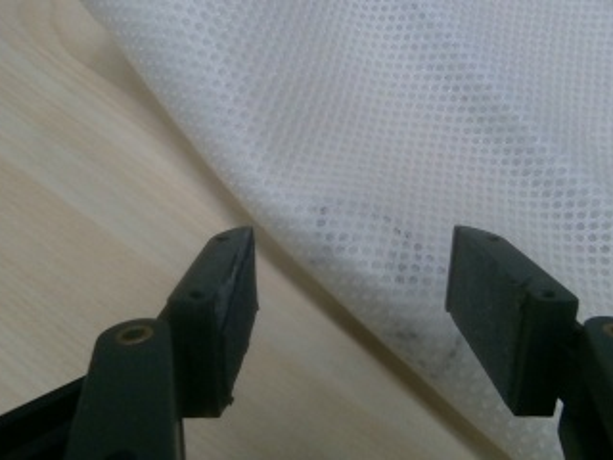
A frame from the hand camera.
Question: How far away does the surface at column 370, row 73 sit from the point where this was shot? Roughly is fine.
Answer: Approximately 167 mm.

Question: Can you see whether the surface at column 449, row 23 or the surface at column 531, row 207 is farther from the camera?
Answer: The surface at column 449, row 23.

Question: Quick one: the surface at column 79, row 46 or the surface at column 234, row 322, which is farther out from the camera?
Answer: The surface at column 79, row 46.

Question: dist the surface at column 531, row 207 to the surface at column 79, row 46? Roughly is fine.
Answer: Approximately 185 mm.

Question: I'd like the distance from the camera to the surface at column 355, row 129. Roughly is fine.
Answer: Approximately 158 mm.

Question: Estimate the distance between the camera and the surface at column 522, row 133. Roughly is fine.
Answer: Approximately 155 mm.

